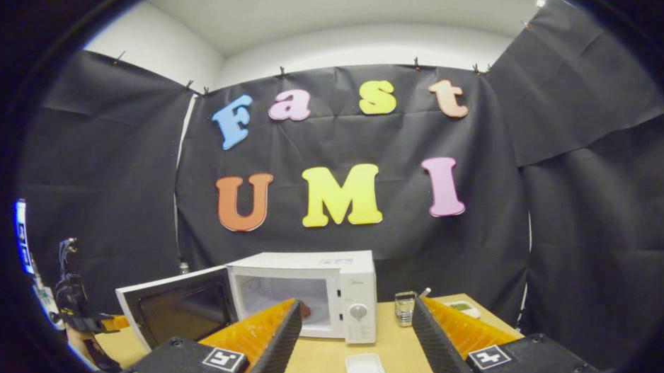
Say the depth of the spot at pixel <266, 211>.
102.5 centimeters
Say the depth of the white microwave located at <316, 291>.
77.5 centimeters
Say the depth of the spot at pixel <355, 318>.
46.0 centimeters
